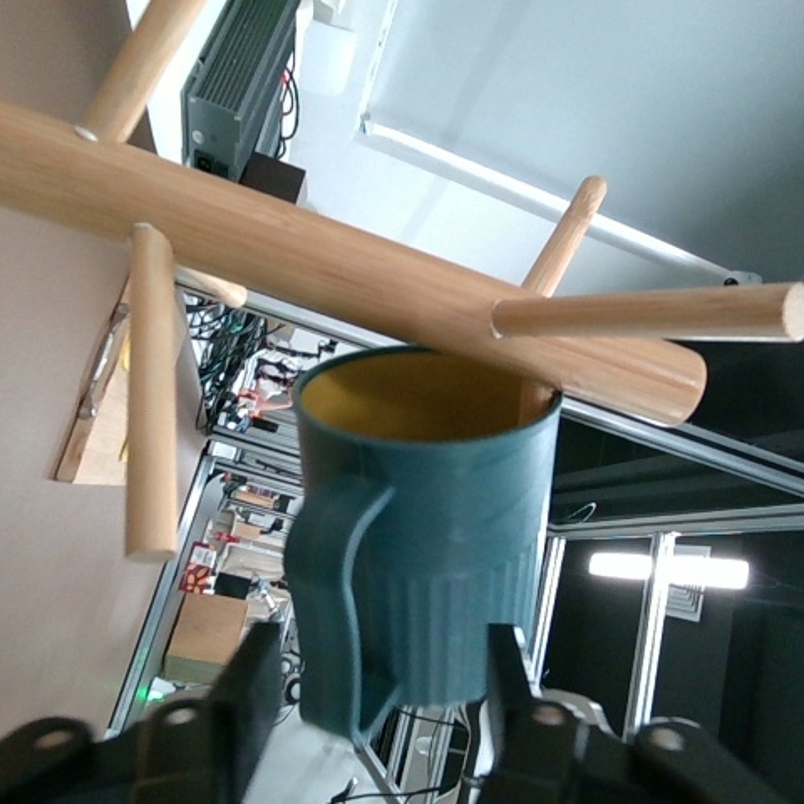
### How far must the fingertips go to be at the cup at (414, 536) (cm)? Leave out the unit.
3.1

